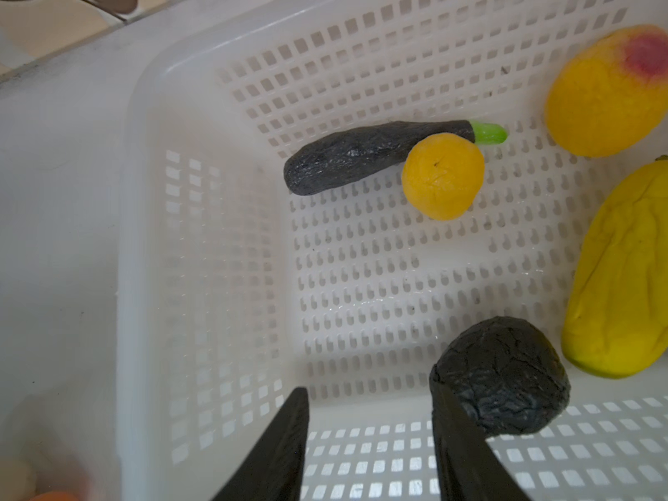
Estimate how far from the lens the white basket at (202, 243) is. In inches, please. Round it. Around 7 in.
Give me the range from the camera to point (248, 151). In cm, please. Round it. Around 23 cm.
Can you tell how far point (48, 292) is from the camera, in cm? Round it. Approximately 34 cm.
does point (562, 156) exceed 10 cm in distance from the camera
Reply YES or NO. YES.
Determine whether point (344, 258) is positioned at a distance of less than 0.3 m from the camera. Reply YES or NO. YES.
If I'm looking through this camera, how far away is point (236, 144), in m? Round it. 0.22 m from the camera.
